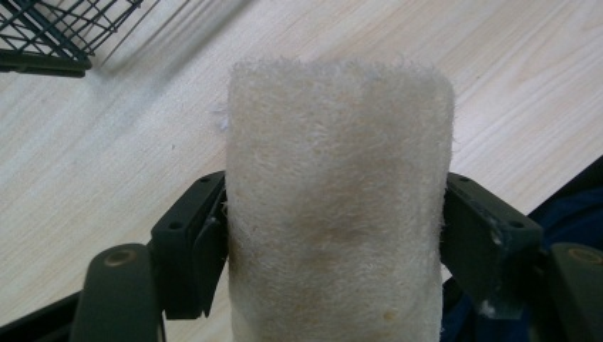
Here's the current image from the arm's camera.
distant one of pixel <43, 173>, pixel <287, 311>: pixel <43, 173>
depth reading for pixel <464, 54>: 0.152 metres
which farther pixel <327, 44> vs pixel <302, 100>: pixel <327, 44>
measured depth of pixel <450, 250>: 0.084 metres
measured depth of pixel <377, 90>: 0.067 metres
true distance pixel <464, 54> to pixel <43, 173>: 0.206 metres
